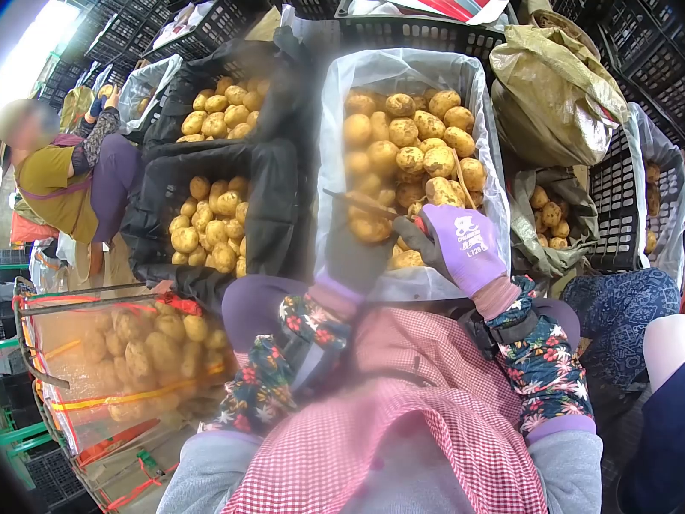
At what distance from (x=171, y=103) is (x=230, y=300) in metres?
0.747

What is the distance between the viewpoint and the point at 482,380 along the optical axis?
1.031 feet

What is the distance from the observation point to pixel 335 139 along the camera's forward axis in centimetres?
48.5

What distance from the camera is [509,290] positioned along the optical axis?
24.9 cm

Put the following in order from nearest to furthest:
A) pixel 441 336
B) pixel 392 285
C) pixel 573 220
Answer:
pixel 441 336
pixel 392 285
pixel 573 220

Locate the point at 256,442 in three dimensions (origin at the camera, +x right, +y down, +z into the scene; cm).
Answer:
(-7.8, 16.1, 18.1)

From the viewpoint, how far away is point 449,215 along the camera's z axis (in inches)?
10.95

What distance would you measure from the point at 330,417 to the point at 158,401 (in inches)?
20.42

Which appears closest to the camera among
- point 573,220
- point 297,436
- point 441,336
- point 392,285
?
point 297,436

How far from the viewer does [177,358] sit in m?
0.464

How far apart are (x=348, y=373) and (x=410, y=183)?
418mm

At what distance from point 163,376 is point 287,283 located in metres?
0.379

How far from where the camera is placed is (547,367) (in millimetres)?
207

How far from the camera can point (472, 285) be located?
10.49 inches

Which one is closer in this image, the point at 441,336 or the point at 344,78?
the point at 441,336

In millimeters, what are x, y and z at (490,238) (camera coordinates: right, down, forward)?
(171, -22, 272)

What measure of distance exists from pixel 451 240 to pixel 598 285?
499mm

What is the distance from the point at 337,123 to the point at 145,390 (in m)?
0.690

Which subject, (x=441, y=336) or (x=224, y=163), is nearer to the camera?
(x=441, y=336)

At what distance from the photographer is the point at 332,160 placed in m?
0.477

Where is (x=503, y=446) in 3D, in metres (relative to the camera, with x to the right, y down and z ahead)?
(0.130, 0.155, 0.143)

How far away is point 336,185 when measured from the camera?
0.476m

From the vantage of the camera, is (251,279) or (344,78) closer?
(251,279)
